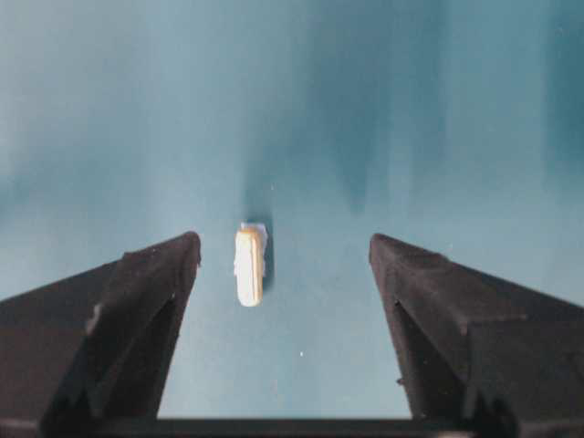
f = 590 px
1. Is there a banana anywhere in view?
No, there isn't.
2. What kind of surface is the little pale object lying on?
A plain blue-grey surface
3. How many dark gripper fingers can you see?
There are two dark gripper fingers.
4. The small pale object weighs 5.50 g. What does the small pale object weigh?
5.50 g
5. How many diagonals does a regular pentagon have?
A regular pentagon has five diagonals.
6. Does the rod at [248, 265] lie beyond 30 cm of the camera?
no
